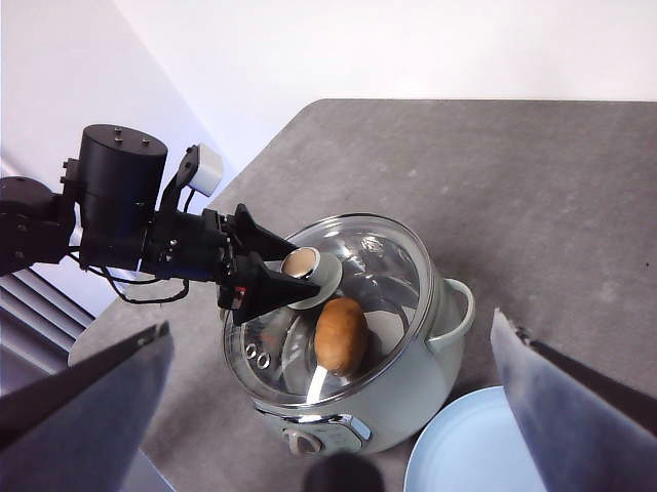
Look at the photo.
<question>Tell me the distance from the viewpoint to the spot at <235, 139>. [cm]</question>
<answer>~157.5 centimeters.</answer>
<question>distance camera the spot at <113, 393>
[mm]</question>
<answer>~97 millimeters.</answer>
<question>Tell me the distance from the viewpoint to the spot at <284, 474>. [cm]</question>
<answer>~52.4 centimeters.</answer>
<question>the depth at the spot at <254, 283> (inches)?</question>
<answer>~16.1 inches.</answer>
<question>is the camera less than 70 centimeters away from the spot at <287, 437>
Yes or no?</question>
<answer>Yes.</answer>
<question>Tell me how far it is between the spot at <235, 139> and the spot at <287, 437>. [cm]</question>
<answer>~128.6 centimeters.</answer>
